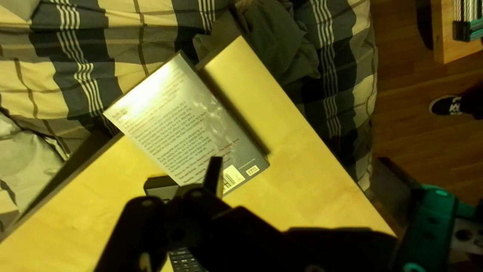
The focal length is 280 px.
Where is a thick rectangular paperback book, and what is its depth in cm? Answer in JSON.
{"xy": [170, 115], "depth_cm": 30.1}
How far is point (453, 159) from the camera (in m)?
1.71
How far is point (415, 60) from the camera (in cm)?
139.1
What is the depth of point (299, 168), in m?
0.39
